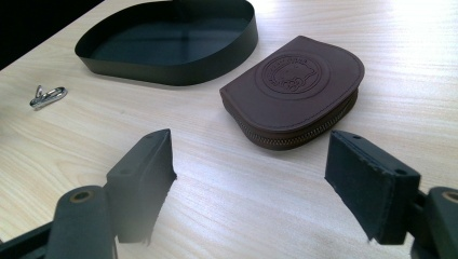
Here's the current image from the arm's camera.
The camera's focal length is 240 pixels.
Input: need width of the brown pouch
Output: I'd put it at 10.8 cm.
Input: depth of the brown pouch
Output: Roughly 17.9 cm from the viewpoint.
